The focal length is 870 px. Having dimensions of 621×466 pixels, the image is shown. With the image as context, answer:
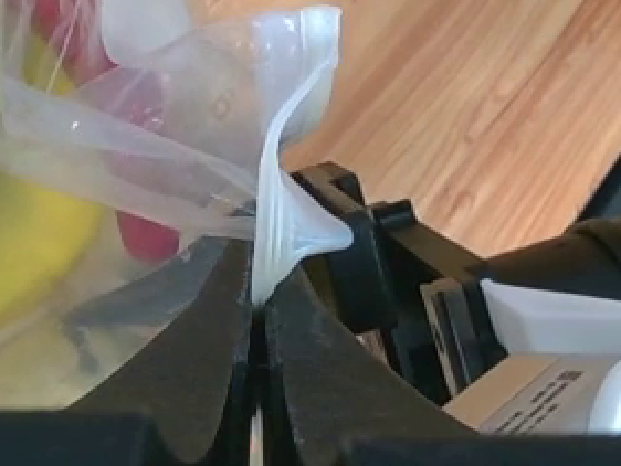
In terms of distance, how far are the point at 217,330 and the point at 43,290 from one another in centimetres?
14.4

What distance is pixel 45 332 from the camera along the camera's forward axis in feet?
0.766

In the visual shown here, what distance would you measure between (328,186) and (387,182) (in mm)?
159

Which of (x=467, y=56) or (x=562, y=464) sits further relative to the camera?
(x=467, y=56)

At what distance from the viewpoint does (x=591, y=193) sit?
419 mm

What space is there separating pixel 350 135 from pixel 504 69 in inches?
3.30

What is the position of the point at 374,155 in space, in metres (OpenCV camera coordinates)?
(0.026, -0.033, 0.359)

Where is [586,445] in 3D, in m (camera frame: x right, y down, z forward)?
(0.011, 0.008, 0.035)

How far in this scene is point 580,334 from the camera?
0.463 feet

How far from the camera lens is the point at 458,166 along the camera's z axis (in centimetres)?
38.0

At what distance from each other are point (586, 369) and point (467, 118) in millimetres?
259

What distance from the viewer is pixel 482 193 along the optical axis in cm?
38.8

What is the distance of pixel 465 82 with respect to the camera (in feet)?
1.226

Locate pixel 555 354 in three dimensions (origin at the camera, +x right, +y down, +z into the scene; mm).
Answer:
(38, 19, 141)

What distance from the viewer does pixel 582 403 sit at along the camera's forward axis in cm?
12.2

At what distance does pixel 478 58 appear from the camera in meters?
0.375

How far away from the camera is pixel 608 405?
0.118 metres
